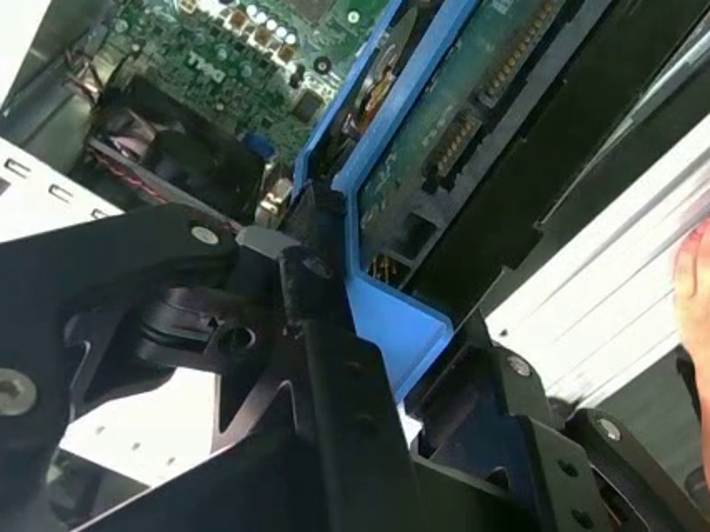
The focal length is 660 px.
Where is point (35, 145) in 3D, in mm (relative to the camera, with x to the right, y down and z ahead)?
(-159, -60, 326)

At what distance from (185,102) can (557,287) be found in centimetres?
33.8

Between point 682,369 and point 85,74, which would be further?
point 682,369

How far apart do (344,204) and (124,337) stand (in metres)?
0.064

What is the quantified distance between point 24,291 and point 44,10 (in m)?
0.253

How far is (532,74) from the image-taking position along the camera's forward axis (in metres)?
0.111

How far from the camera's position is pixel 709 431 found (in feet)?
2.161

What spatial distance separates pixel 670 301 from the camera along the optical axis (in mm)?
582

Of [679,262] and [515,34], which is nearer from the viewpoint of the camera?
[515,34]

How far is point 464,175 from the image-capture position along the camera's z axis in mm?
120

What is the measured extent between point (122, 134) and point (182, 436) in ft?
1.290

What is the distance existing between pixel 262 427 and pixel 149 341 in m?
0.023

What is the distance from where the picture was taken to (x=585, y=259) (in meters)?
0.556

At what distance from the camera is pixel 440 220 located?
0.405 ft

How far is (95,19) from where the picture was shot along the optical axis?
41.2cm

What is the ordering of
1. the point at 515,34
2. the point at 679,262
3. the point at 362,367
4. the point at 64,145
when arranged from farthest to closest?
the point at 679,262
the point at 64,145
the point at 515,34
the point at 362,367

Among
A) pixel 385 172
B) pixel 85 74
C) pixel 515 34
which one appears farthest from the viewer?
pixel 85 74

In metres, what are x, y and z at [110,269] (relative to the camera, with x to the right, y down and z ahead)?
(-0.033, 0.000, 0.089)

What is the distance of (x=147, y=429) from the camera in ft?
2.140

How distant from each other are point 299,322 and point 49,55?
0.313 meters

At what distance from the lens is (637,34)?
0.105 m

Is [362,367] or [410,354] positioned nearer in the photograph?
[362,367]

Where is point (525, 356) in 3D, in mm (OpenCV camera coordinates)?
(157, 83, 611)
